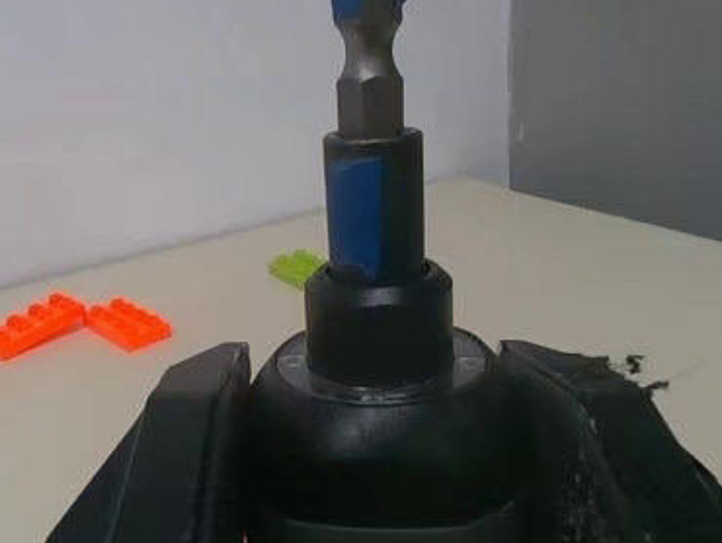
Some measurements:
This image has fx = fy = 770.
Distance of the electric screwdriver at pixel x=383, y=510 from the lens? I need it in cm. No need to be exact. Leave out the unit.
8
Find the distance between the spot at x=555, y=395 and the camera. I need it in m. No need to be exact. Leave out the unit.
0.08
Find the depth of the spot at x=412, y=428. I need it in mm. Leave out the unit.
78
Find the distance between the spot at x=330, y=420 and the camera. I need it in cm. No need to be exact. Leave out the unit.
8
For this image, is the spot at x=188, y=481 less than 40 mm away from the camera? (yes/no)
no
